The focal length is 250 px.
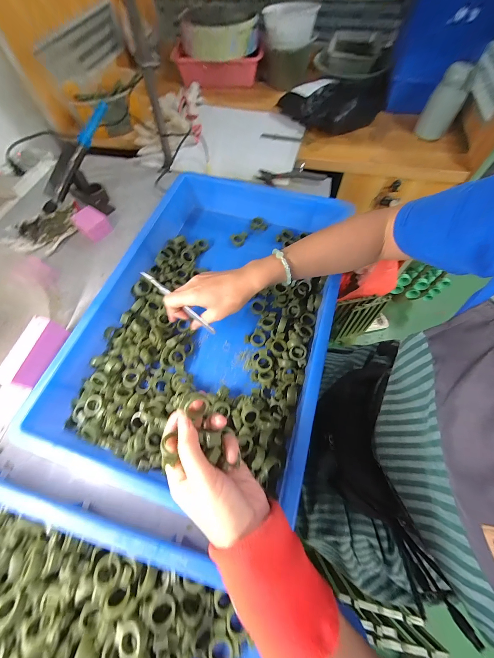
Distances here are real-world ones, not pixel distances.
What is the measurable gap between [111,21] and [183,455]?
4.840 feet

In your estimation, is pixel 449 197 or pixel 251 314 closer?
pixel 449 197

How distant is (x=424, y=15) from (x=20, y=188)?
3.651 feet

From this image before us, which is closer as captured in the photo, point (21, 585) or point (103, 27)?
point (21, 585)

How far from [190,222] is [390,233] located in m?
0.41

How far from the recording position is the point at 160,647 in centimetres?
24.4

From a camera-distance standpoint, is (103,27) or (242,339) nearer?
(242,339)

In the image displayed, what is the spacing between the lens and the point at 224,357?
424mm

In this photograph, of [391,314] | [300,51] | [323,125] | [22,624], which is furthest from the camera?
[391,314]

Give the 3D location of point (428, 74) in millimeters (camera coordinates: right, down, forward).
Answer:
(502, -704, 678)

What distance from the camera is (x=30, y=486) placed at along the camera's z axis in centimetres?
35.8

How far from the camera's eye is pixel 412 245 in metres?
0.30

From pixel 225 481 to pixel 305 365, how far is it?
21.0 cm

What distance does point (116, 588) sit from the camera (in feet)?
0.87

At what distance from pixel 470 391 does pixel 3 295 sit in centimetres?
66.4

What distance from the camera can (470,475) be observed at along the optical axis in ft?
0.66

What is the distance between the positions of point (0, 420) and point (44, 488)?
134 millimetres

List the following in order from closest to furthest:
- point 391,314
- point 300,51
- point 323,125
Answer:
point 323,125 → point 300,51 → point 391,314

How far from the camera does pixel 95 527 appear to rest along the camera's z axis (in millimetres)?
269

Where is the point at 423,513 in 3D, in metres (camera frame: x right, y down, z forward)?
(0.208, 0.218, 0.289)

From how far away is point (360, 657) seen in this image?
7.48 inches

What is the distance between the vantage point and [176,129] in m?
0.72

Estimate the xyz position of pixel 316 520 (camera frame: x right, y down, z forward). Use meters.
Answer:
(0.121, 0.332, 0.425)
